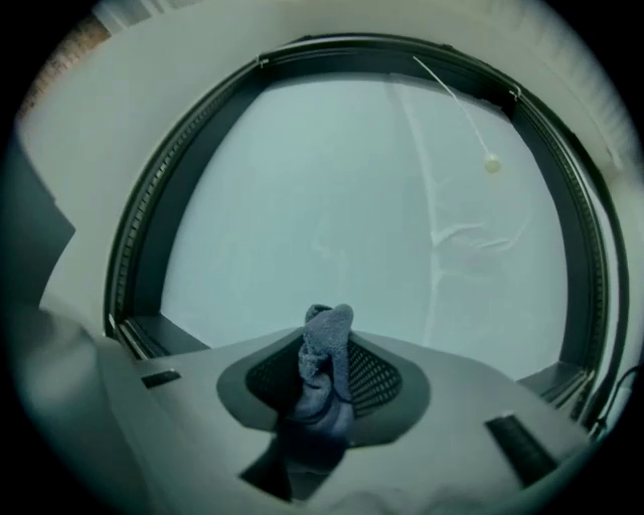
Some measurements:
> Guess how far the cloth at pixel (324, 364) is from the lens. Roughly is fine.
The depth is 8 cm.
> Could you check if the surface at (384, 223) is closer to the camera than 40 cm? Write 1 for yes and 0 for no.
1
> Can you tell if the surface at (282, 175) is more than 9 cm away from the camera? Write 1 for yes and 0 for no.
1
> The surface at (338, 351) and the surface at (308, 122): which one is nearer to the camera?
I'd say the surface at (338, 351).
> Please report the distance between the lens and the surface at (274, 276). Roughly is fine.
Roughly 17 cm.
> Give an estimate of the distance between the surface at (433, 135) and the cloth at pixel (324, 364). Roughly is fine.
Around 34 cm, point to point.
